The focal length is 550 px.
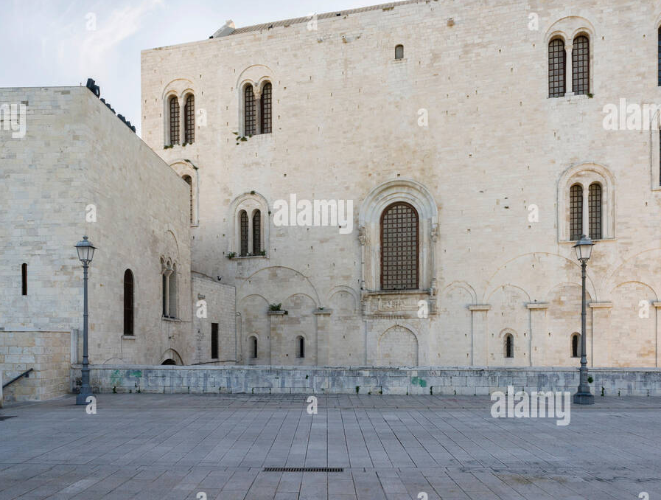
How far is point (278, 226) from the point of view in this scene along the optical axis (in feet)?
89.4

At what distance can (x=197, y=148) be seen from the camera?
28.7 m

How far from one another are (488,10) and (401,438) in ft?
74.3

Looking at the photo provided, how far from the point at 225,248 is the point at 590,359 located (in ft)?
57.4

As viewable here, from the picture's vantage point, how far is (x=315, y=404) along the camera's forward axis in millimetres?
11385

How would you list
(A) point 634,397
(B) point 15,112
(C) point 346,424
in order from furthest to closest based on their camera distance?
(B) point 15,112 → (A) point 634,397 → (C) point 346,424

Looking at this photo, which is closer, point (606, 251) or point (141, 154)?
point (141, 154)

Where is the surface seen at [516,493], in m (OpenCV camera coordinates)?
(1.86, 2.44, 5.56)

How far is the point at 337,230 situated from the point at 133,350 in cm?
1194

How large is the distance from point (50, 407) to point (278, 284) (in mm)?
16070

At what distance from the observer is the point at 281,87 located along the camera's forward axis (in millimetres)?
27823

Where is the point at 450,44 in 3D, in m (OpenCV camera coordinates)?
(5.57, -9.55, 25.74)

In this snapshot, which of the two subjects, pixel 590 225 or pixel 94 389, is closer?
pixel 94 389

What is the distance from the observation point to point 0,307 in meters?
14.9

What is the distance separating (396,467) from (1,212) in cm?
1371

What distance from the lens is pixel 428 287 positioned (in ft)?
83.0

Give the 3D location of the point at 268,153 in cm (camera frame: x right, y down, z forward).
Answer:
(-316, -492, 2779)

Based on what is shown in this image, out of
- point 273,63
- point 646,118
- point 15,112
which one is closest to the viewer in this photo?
point 15,112

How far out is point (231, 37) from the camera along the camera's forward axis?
28.5 metres

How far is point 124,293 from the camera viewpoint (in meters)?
17.6

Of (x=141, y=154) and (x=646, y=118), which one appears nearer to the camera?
(x=141, y=154)

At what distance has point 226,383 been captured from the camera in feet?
43.9

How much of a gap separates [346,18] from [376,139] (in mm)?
6254
